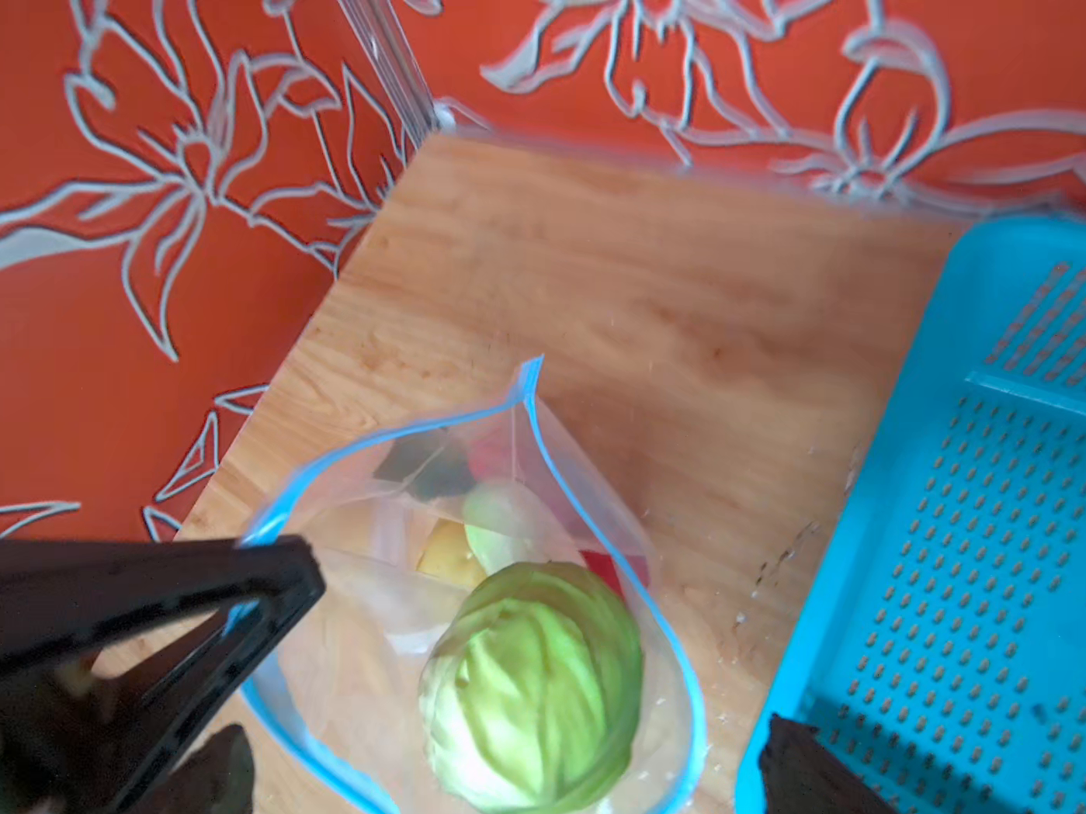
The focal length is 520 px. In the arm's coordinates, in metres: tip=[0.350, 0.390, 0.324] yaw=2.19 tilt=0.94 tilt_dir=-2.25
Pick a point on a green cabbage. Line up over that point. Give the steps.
Green cabbage: at (529, 696)
Spot straight below the gripper: (606, 724)
Offset right in the image ≈ -0.024 m
Offset up in the image ≈ 0.008 m
Image right, in the arm's axes = (cos(yaw), sin(yaw)) = (cos(2.19), sin(2.19)) = (-0.580, 0.814)
Image up, in the arm's axes = (-sin(yaw), cos(yaw)) = (-0.814, -0.580)
Move = offset right × image right + offset up × image up = -0.024 × (-0.580, 0.814) + 0.008 × (-0.814, -0.580) = (0.007, -0.024) m
New position = tip + move = (0.350, 0.390) + (0.007, -0.024) = (0.357, 0.366) m
Distance to move = √(0.007² + (-0.024)²) = 0.025 m
Lined up before moving (within 0.02 m)? 0.025 ≥ 0.02, so no
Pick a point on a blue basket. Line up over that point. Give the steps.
Blue basket: at (1025, 664)
Spot straight below the gripper: (606, 724)
Offset right in the image ≈ 0.213 m
Offset up in the image ≈ 0.024 m
Image right, in the arm's axes = (cos(yaw), sin(yaw)) = (cos(2.19), sin(2.19)) = (-0.580, 0.814)
Image up, in the arm's axes = (-sin(yaw), cos(yaw)) = (-0.814, -0.580)
Move = offset right × image right + offset up × image up = 0.213 × (-0.580, 0.814) + 0.024 × (-0.814, -0.580) = (-0.143, 0.159) m
New position = tip + move = (0.350, 0.390) + (-0.143, 0.159) = (0.207, 0.549) m
Distance to move = √((-0.143)² + 0.159²) = 0.214 m
Lined up before moving (within 0.02 m)? 0.214 ≥ 0.02, so no
